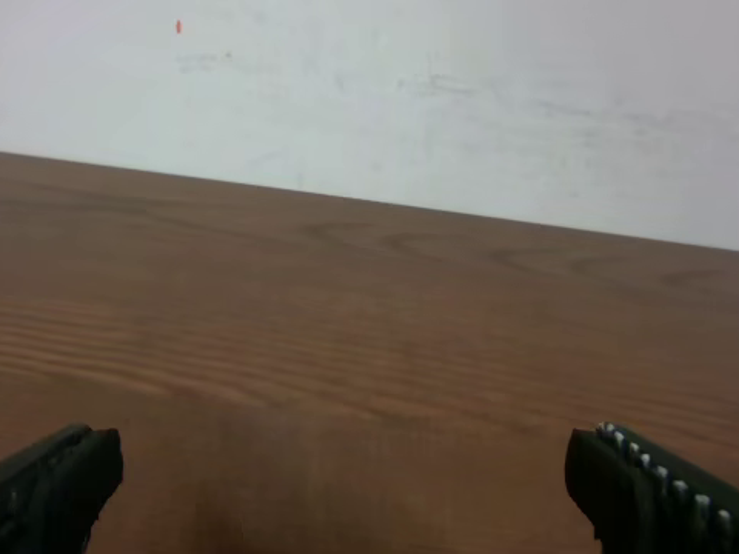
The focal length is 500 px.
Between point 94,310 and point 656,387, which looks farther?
point 656,387

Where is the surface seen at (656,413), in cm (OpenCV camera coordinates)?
(20.7, 9.9, 36.9)

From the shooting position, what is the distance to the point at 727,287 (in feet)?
1.846

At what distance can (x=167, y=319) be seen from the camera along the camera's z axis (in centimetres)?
37.1

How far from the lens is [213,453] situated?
27.9 centimetres

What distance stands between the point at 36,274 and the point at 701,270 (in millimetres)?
684

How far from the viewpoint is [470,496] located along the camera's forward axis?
283 mm

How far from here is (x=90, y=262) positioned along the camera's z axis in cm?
41.7

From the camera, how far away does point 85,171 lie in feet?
1.863

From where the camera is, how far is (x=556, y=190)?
2.004 feet

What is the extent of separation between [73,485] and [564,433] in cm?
31.8

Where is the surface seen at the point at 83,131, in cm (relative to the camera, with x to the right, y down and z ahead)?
(-33.5, -17.1, 56.8)

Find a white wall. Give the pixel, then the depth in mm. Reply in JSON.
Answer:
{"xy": [468, 93], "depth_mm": 554}

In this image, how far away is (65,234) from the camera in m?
0.449

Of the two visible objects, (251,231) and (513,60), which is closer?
(251,231)

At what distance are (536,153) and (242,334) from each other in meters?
0.408

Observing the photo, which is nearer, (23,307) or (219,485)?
(219,485)

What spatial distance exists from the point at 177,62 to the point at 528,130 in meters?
0.397
